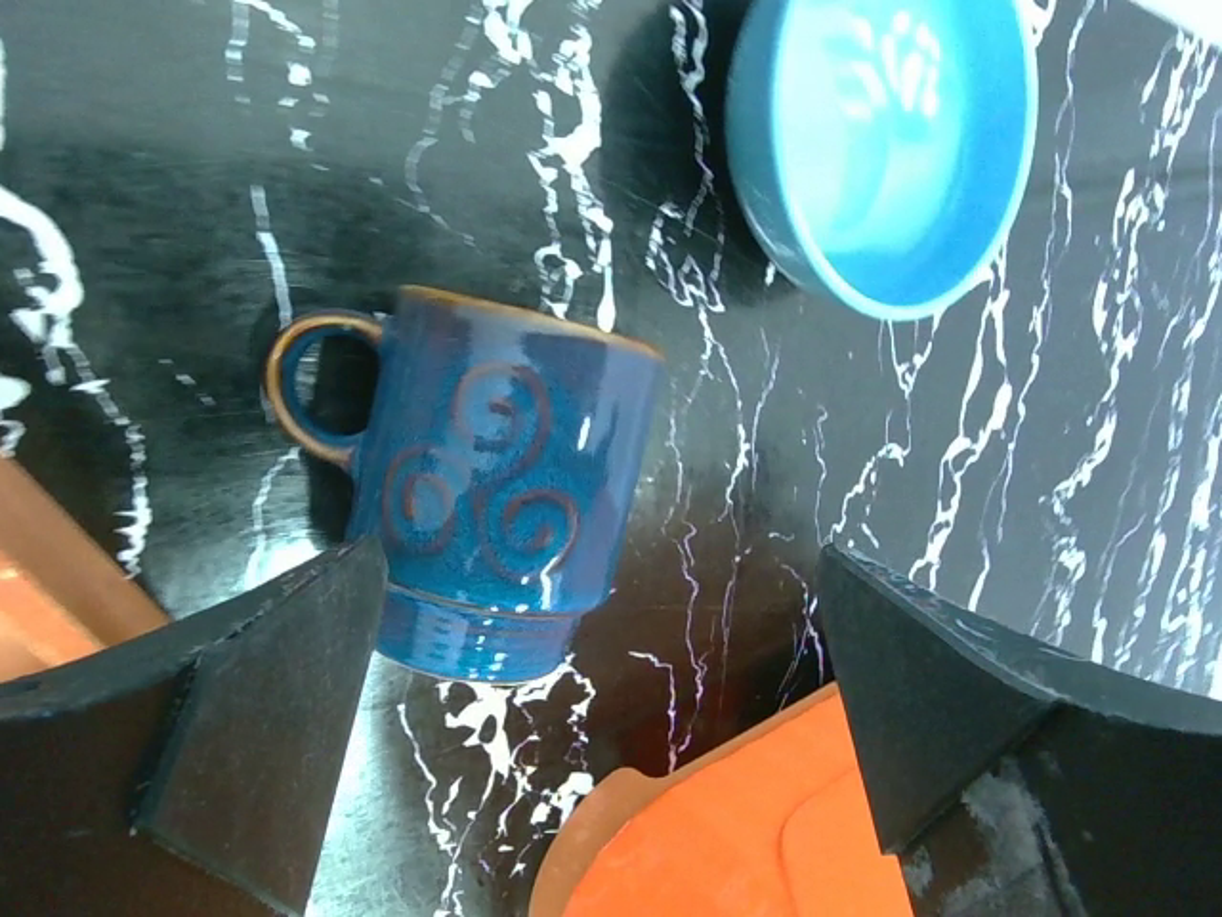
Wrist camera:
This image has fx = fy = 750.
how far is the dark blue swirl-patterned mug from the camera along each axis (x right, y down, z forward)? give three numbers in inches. -0.9, 0.0, 5.9
